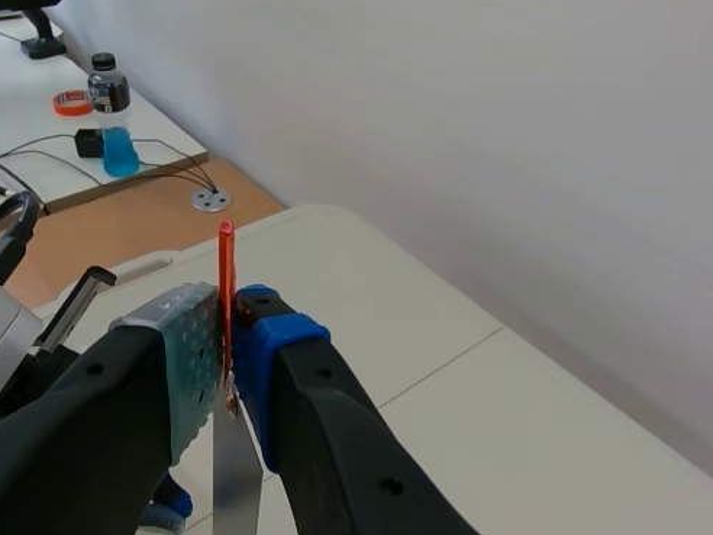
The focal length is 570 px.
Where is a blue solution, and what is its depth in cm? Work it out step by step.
Position in the image: (122, 163)
Edges: (121, 128), (121, 176)
Span in pixels = 176 - 128 = 48 px
Real span ≈ 9.0 cm
Distance = focal length × real span / span in pixels = 570 × 9.0 / 48 = 106.9 cm
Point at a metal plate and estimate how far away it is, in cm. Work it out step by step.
Position in the image: (206, 202)
Edges: (192, 203), (230, 197)
Span in pixels = √((230 - 192)² + (203 - 197)²) = 38 px
Real span ≈ 7.3 cm
Distance = focal length × real span / span in pixels = 570 × 7.3 / 38 = 109.5 cm
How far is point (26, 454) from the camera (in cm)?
6.8
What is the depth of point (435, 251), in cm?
79.6
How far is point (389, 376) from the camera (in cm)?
50.8
